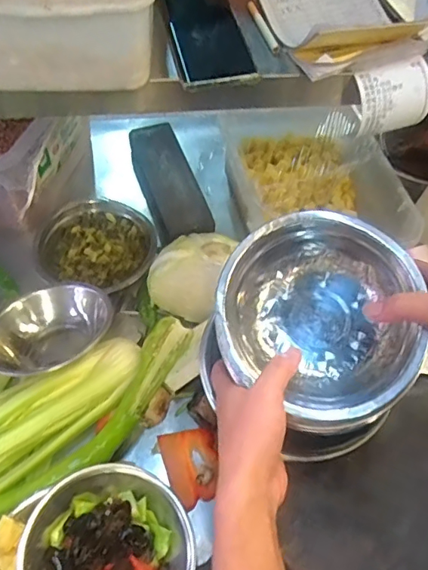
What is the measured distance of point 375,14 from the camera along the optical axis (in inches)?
21.58

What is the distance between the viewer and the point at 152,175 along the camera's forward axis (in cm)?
77.4

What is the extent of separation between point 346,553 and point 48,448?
1.057 ft

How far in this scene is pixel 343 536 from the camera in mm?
483

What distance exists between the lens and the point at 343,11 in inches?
21.66

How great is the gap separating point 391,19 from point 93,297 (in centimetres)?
46.7

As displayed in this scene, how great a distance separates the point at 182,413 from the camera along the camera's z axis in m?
0.62

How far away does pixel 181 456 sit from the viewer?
58.1 centimetres

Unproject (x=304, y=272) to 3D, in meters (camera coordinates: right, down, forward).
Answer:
(0.084, -0.012, 0.466)

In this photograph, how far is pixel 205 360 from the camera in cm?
49.7

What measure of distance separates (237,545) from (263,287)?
0.22 metres

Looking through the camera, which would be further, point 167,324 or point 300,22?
point 167,324

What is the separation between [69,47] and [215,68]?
0.14 meters

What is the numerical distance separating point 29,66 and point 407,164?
0.59 m

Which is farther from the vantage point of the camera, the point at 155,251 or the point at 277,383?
the point at 155,251

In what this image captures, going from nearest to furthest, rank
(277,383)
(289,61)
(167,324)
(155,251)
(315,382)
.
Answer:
(277,383)
(315,382)
(289,61)
(167,324)
(155,251)

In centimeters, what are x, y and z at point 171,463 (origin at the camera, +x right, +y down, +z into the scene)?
(-4.8, 20.3, 57.4)

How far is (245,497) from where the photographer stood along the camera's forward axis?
1.129 feet

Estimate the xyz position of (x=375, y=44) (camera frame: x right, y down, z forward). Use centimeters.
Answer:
(16.4, -24.4, 51.0)

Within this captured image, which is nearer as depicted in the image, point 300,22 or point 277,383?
point 277,383

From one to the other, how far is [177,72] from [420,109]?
0.846 ft

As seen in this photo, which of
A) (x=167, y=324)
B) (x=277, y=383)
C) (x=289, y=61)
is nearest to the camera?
(x=277, y=383)

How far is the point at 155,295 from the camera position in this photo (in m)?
0.65
